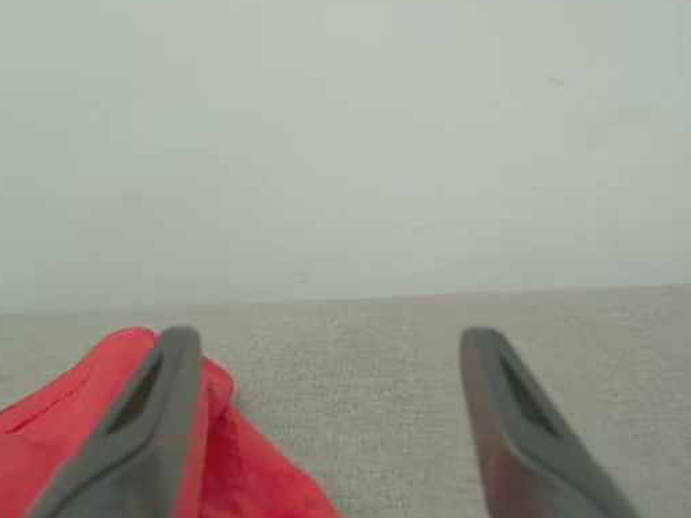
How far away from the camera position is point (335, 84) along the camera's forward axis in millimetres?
531

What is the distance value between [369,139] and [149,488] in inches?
19.06

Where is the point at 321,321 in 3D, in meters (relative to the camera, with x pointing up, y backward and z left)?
(-0.038, -0.398, 0.015)

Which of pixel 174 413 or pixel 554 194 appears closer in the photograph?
pixel 174 413

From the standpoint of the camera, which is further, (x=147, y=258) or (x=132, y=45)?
(x=147, y=258)

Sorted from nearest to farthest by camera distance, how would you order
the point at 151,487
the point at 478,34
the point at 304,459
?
1. the point at 151,487
2. the point at 304,459
3. the point at 478,34

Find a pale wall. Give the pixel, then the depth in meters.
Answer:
(327, 33), 0.516 meters

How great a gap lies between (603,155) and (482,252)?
12.2 centimetres

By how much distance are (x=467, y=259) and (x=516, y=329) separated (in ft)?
0.72

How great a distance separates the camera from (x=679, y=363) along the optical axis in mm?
320

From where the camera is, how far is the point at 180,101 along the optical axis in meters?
0.55

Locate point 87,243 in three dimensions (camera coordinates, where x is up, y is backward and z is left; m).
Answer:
(0.015, -0.605, 0.241)

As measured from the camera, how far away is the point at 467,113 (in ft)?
1.74

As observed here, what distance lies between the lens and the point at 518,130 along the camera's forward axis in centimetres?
53.2

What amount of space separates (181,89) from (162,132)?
0.04 meters

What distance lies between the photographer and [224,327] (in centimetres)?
40.1

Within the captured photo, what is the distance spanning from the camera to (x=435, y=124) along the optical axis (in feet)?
1.76

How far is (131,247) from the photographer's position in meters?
0.60
